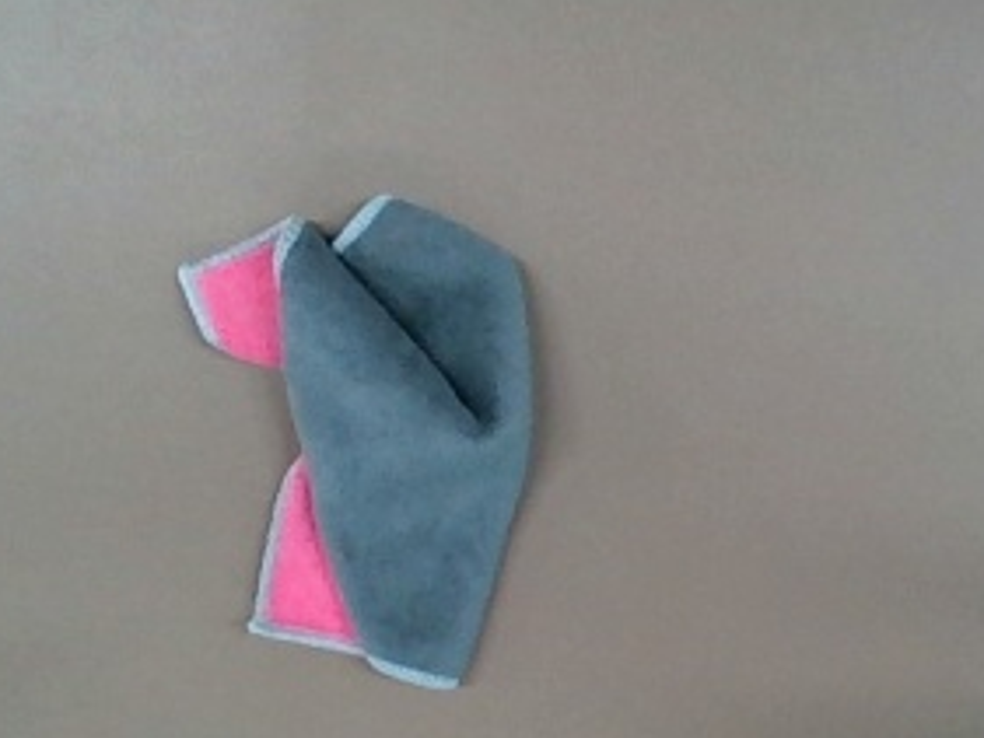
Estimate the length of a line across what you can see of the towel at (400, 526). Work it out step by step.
Physical span ≈ 19.8 cm
Edges: (342, 233), (432, 686)
Span in the image = √((432 − 342)² + (686 − 233)²) = 462 px
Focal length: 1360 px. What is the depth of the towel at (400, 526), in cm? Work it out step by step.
Depth = focal length × physical span ÷ span in the image = 1360 × 19.8 ÷ 462 = 58.3 cm
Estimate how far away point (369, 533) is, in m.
0.574
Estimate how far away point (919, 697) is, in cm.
59.6
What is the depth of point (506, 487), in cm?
57.0
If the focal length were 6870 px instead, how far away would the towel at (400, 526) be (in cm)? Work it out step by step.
Depth = focal length × physical span ÷ span in the image = 6870 × 19.8 ÷ 462 = 294.4 cm
